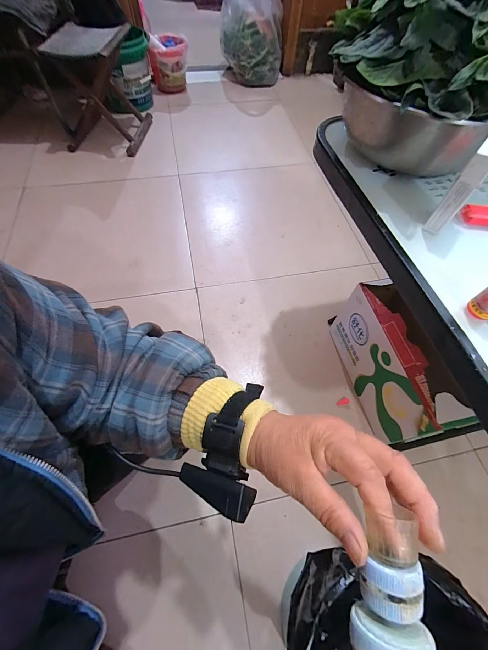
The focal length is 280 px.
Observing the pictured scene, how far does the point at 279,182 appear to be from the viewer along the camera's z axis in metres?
1.21

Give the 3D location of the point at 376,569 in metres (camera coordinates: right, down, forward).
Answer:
(0.078, 0.143, 0.166)

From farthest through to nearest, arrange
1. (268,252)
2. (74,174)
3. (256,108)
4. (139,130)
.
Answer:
(256,108)
(139,130)
(74,174)
(268,252)

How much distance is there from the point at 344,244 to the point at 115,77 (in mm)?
1289

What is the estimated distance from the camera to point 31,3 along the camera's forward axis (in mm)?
951

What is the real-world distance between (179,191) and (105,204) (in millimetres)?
293

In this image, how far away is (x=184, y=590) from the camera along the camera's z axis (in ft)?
1.78

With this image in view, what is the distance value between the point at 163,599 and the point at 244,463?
514 mm

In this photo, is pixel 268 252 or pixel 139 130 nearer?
pixel 268 252

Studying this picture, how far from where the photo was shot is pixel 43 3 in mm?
998

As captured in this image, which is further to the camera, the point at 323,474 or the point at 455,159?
the point at 455,159

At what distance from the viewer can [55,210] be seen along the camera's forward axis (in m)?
1.06

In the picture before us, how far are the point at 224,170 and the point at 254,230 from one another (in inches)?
16.78

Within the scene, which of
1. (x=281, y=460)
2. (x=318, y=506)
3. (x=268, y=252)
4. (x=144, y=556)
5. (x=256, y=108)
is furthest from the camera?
(x=256, y=108)

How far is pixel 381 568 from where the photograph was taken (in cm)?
16.5

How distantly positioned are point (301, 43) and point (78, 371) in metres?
2.31

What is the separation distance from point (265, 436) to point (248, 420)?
0.079ft

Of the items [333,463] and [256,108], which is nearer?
[333,463]

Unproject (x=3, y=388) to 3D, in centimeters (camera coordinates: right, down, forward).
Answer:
(-14.7, 3.9, 17.4)

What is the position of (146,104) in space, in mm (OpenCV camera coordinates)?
(-486, -1103, 1414)

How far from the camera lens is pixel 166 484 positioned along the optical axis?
0.62m

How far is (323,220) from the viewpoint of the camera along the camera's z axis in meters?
1.09

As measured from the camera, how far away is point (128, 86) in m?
1.34
